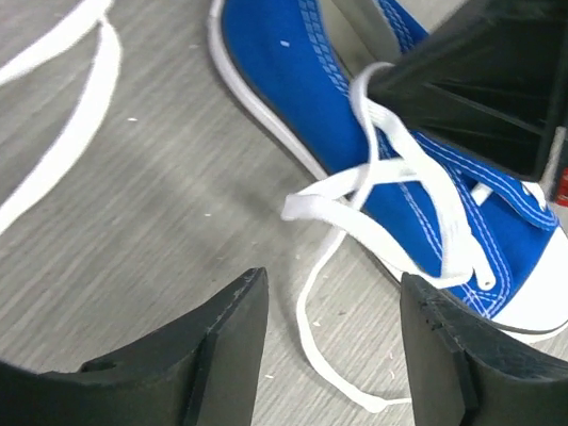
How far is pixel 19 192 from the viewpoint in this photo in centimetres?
19.7

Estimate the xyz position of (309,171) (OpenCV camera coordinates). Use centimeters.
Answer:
(1.4, -2.1, 23.6)

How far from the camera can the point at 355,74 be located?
206 mm

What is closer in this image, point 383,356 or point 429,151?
point 429,151

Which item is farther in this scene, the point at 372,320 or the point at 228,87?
the point at 372,320

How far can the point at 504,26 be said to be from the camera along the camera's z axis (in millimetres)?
129

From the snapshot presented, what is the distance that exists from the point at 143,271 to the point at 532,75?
0.174 m

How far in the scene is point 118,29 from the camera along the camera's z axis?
8.29 inches

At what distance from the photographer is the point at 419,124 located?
0.598ft

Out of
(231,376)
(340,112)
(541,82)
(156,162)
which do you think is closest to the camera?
(231,376)

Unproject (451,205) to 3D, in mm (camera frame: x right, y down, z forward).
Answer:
(77, -4, 204)

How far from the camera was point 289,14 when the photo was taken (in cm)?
17.7

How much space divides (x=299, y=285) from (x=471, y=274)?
8.6cm

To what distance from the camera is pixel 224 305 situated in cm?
10.9

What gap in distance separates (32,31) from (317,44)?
0.383 feet

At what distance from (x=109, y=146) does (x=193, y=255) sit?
6.0cm

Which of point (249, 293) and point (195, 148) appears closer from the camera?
point (249, 293)

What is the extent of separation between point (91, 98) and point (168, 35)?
45mm

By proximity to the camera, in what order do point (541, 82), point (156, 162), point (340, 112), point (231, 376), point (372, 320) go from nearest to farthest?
1. point (231, 376)
2. point (541, 82)
3. point (340, 112)
4. point (156, 162)
5. point (372, 320)

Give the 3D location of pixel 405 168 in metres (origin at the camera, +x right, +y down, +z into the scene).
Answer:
(0.053, -0.019, 0.195)

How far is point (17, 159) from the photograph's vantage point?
7.84 inches

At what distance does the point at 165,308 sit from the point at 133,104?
0.301 feet

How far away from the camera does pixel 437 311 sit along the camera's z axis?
3.83 inches
